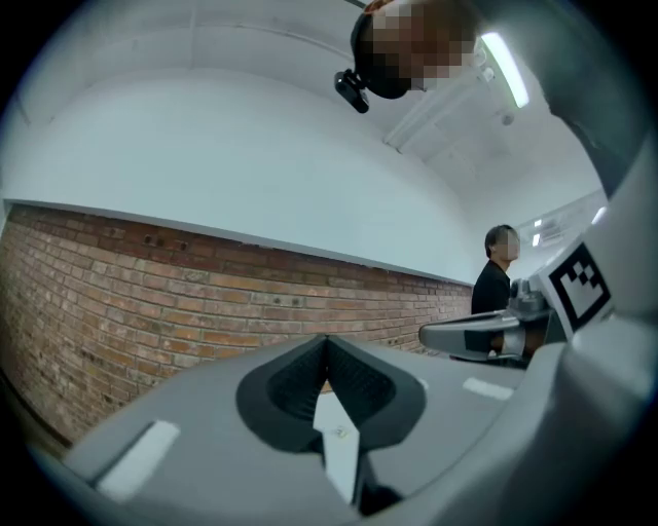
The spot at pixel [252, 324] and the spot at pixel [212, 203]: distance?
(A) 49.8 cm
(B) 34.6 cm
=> A
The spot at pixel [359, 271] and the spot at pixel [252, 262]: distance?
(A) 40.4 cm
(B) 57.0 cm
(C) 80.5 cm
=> B
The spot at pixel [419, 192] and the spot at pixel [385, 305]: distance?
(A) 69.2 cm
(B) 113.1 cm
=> B
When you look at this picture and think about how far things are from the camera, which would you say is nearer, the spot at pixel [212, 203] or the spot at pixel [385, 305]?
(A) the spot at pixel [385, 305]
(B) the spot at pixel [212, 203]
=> B
